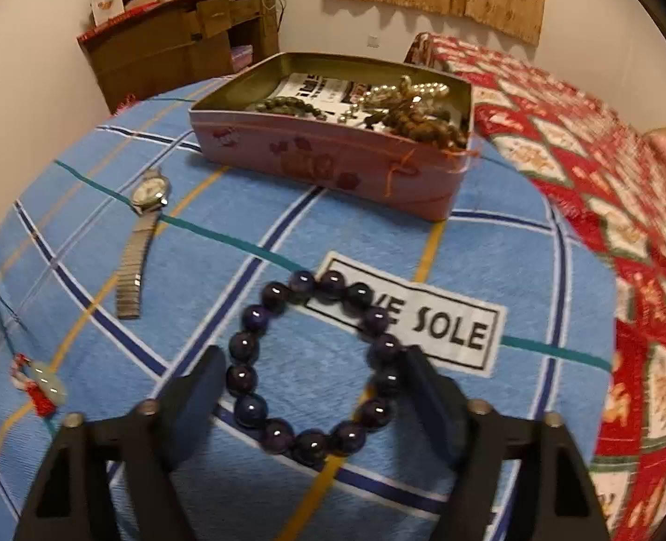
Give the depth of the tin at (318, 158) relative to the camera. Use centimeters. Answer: Its depth is about 16.0 cm.
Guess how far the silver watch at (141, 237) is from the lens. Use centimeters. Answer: 14.9 cm from the camera.
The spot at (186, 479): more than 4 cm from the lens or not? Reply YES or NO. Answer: YES.
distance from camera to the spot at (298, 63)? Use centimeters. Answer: The depth is 24.5 cm.
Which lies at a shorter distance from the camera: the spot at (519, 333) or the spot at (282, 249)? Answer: The spot at (519, 333) is closest.
